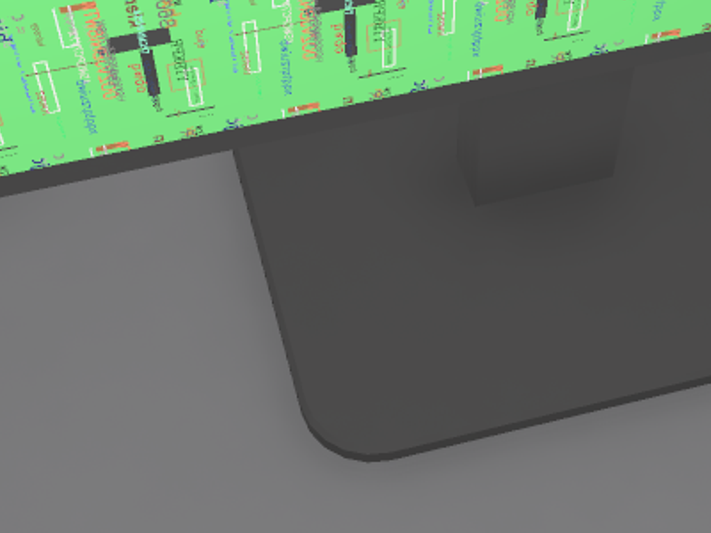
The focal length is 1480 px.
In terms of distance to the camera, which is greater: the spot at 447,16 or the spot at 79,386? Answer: The spot at 79,386.
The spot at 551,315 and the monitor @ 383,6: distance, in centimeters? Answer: 14.3 centimetres.
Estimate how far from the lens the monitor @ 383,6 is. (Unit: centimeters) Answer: 44.2 centimetres.
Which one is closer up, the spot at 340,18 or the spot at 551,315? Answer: The spot at 340,18.
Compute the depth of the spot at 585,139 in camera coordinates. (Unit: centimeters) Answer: 53.9 centimetres.
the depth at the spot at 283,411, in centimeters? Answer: 52.0 centimetres.
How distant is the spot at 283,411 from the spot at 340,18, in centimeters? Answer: 14.9 centimetres.
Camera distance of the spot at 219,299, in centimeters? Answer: 54.7 centimetres.
